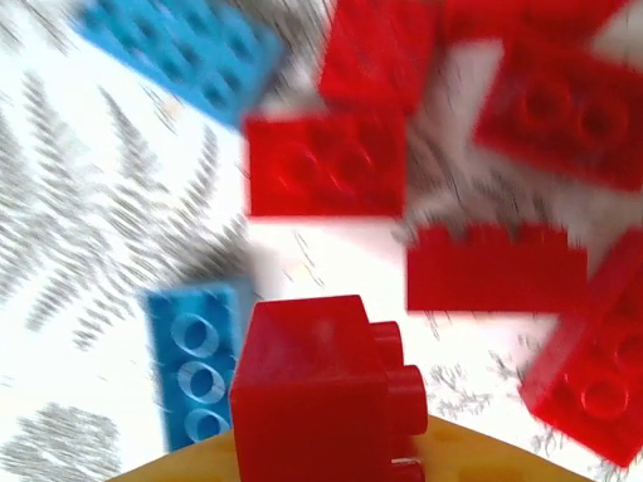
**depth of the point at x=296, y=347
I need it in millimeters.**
66 mm

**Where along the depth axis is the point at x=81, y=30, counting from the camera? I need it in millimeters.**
159 mm

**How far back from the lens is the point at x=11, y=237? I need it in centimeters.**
19.3 cm

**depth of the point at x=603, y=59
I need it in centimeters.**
13.1 cm

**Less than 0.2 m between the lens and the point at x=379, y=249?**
yep

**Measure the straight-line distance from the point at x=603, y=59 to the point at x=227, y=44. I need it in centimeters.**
10.7 cm

